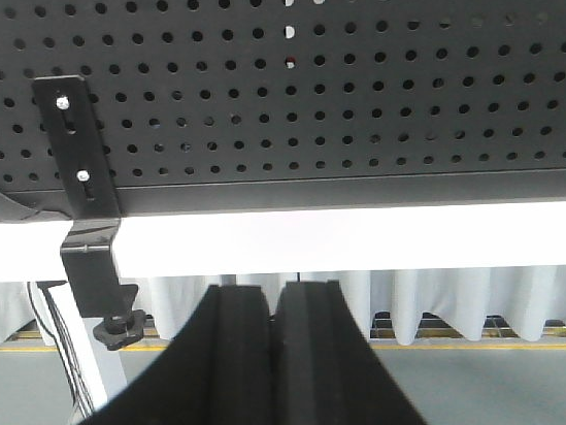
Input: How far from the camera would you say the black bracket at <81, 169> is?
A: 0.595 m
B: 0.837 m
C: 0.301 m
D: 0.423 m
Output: C
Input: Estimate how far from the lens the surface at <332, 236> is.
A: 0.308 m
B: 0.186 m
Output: A
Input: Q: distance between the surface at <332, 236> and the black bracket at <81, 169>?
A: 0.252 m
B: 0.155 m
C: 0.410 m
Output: B
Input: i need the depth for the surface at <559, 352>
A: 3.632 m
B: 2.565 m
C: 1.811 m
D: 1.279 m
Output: D
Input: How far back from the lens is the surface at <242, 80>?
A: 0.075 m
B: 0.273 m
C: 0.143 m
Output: B
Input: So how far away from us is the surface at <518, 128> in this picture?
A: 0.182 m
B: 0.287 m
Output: B
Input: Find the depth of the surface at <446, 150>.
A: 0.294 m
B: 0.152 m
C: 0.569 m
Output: A
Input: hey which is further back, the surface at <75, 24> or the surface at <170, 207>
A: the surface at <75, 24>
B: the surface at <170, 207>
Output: B
